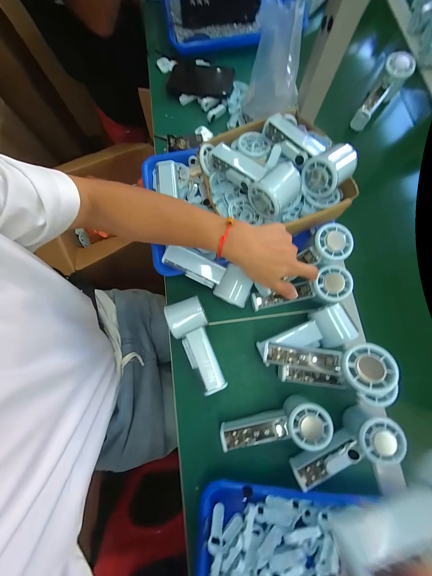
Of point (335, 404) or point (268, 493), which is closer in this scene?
point (268, 493)

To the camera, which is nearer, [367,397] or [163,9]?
[367,397]

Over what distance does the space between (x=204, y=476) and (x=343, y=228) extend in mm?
442

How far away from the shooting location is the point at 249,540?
0.29 metres

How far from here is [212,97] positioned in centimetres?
45.7

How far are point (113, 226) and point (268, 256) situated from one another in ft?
0.65

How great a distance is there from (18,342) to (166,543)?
74.4 centimetres

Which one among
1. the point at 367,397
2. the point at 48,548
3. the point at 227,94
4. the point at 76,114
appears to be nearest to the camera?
the point at 48,548

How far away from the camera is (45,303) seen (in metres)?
0.23

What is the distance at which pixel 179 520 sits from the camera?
24.39 inches

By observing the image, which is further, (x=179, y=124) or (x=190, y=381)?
(x=179, y=124)

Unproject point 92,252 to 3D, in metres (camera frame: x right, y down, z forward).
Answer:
(-0.410, -0.117, 0.700)

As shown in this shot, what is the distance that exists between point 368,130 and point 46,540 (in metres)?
0.91

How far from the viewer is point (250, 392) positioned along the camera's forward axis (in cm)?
35.7

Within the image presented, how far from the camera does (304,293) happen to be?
0.34 meters

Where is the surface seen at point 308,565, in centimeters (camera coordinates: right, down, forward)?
(13.0, 39.0, 29.5)

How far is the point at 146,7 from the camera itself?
530 mm

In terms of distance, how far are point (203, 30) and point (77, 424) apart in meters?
0.84

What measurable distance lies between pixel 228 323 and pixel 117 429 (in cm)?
28.3

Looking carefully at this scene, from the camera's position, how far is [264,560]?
0.943 feet

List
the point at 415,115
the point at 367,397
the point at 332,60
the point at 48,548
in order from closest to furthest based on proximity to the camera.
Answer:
the point at 48,548
the point at 367,397
the point at 332,60
the point at 415,115

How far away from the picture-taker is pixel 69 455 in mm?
218

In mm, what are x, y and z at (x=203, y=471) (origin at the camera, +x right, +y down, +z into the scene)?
(-20, 297, 341)
